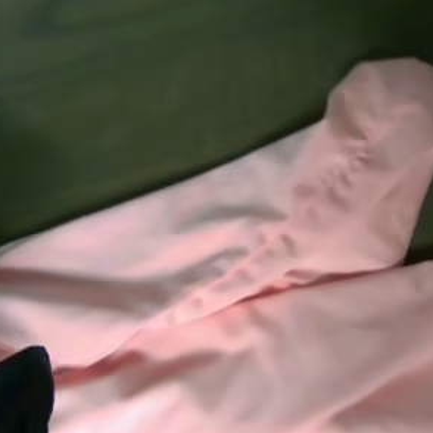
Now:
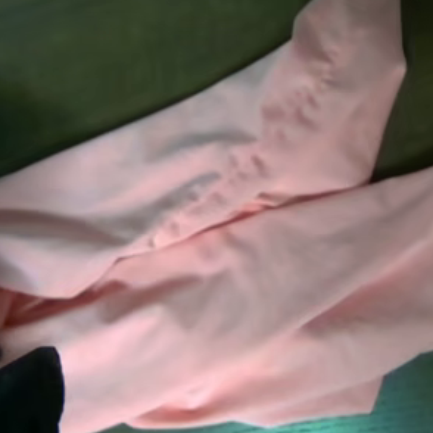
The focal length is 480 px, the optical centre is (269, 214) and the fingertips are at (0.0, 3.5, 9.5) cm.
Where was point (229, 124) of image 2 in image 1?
[258, 197]
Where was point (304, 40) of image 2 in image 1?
[338, 117]
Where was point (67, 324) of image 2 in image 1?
[81, 397]
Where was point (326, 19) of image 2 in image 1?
[362, 96]
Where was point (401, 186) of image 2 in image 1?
out of view
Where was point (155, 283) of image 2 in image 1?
[175, 357]
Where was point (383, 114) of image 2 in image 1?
[419, 194]
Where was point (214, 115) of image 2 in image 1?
[243, 187]
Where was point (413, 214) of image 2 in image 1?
out of view
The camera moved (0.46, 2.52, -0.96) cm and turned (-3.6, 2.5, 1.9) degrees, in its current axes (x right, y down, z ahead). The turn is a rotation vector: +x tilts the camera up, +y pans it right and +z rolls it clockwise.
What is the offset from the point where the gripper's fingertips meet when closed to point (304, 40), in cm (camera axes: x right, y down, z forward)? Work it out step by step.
Same point in image 1: (338, 117)
Lens distortion: small
Without the rotation = (338, 117) rotated by (3.6, -2.5, -1.9) degrees = (314, 84)
Disparity in y = 84 - 40 = 44 px
Pixels from centre = 84 - 214 = -130 px
Depth = (focal length * move down - pixels from centre * move ahead) / disparity = (480 * 2.52 - (-130) * (-0.96)) / 44 = (1209.6 - 124.8) / 44 = 1084.8 / 44 = 24.7 cm
Right of the camera = (x - centre x) * depth / focal length = (304 - 269) * 24.7 / 480 = 1.8 cm
Down from the camera = (y - centre y) * depth / focal length = (40 - 214) * 24.7 / 480 = -9.0 cm
Offset = (right, down, depth) - fingertips = (1.8, -9.0, 24.7) - (0.0, 3.5, 9.5) = (1.8, -12.5, 15.2) cm
Between the fingers? no
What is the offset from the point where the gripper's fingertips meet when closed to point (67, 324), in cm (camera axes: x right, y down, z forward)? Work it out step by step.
Same point in image 1: (81, 397)
Lens distortion: small
Without the rotation = (81, 397) rotated by (3.6, -2.5, -1.9) degrees = (67, 373)
Disparity in y = 373 - 324 = 49 px
Pixels from centre = 373 - 214 = 159 px
Depth = (focal length * move down - pixels from centre * move ahead) / disparity = (480 * 2.52 - 159 * (-0.96)) / 49 = (1209.6 - (-152.64)) / 49 = 1362.24 / 49 = 27.8 cm
Right of the camera = (x - centre x) * depth / focal length = (67 - 269) * 27.8 / 480 = -11.7 cm
Down from the camera = (y - centre y) * depth / focal length = (324 - 214) * 27.8 / 480 = 6.4 cm
Offset = (right, down, depth) - fingertips = (-11.7, 6.4, 27.8) - (0.0, 3.5, 9.5) = (-11.7, 2.9, 18.3) cm
Between the fingers? no
